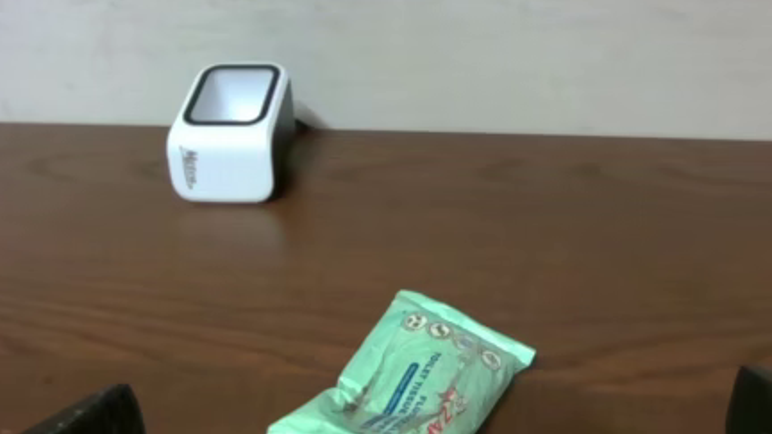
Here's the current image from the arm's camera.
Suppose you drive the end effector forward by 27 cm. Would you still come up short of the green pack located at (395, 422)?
No.
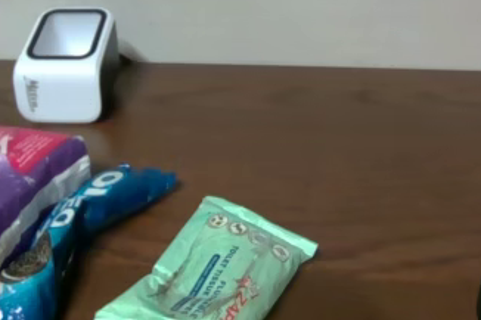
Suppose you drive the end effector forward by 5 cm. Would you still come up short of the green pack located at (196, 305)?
Yes.
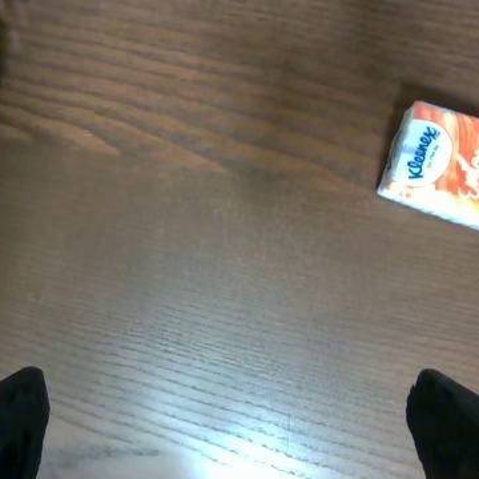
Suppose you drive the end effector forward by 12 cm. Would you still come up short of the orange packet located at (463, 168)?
Yes.
